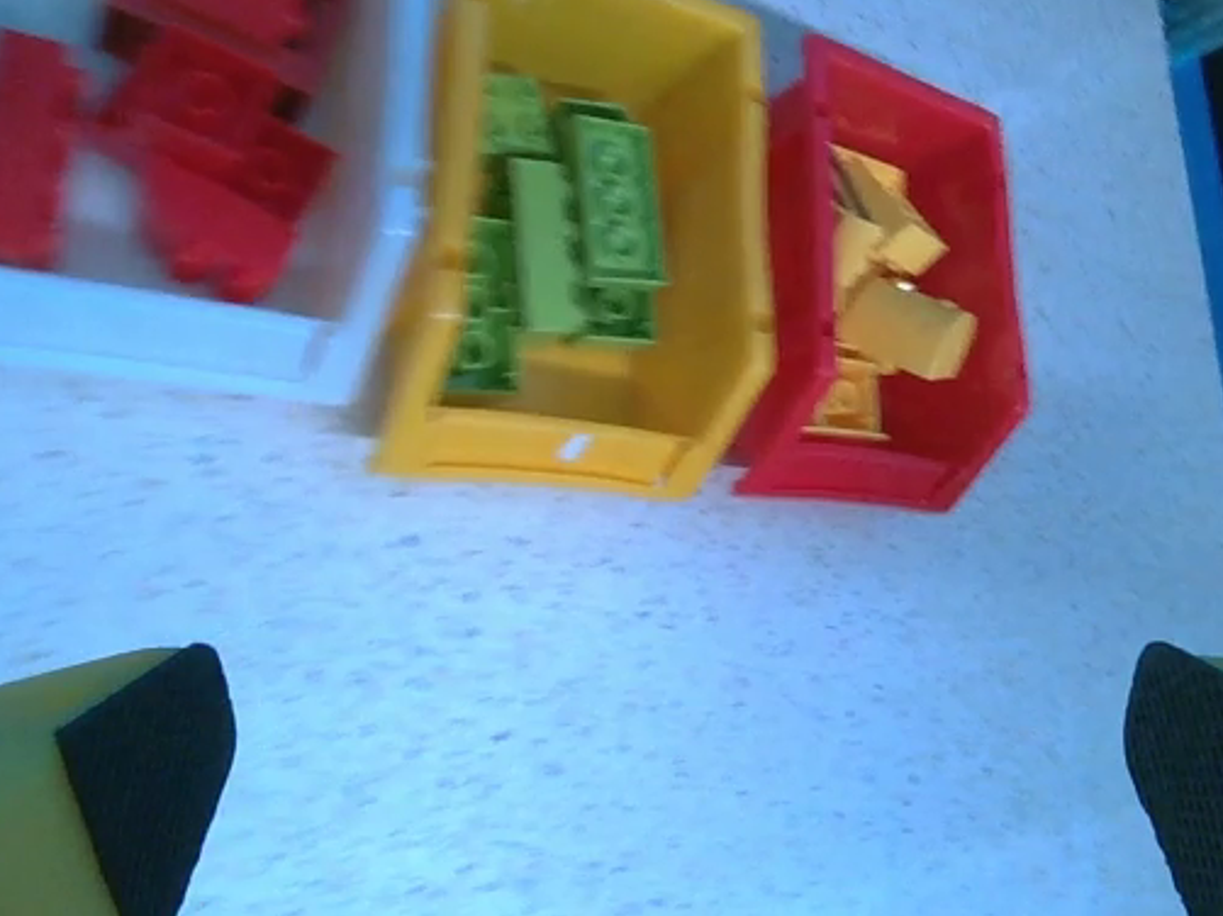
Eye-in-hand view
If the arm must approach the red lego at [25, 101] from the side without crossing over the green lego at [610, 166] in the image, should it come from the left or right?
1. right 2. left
2
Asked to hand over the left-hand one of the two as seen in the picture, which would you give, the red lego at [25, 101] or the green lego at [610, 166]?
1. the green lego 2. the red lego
2
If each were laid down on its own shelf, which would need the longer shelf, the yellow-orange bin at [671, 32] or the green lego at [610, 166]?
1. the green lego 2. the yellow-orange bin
2
